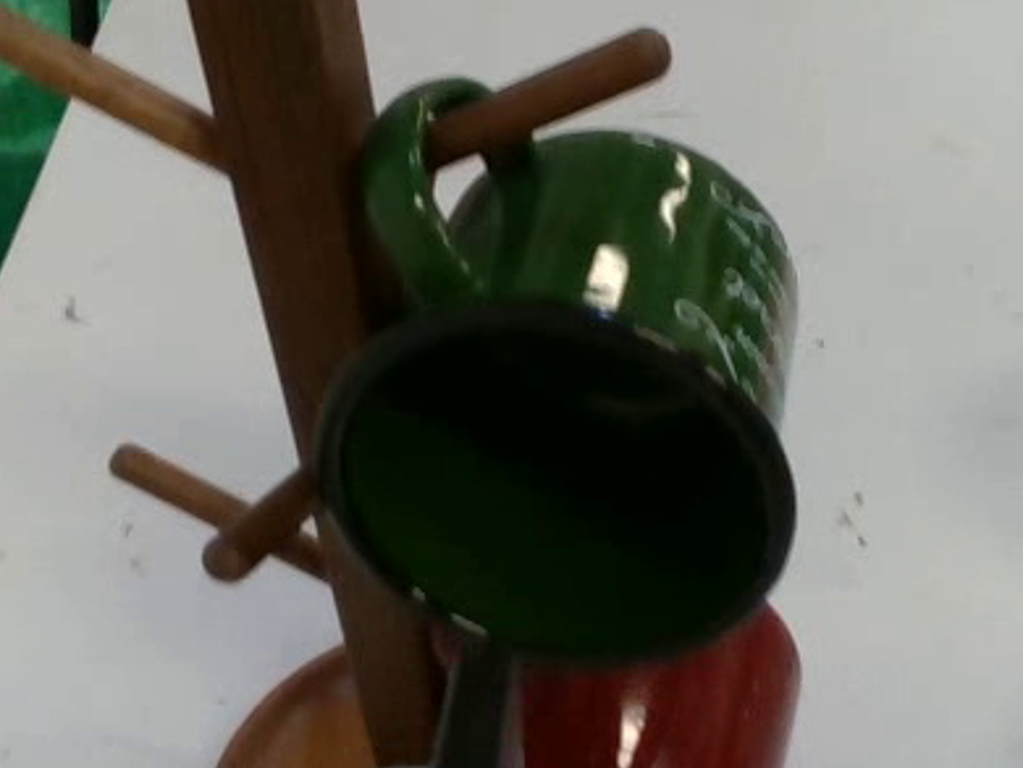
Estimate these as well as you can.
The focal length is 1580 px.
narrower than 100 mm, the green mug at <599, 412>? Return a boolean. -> True
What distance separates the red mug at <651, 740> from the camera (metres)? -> 0.373 m.
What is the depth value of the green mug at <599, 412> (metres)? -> About 0.361 m.
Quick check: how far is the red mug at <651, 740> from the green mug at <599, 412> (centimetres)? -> I'd say 7.9 cm.
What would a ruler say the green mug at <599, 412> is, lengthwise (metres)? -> Estimated 0.105 m.
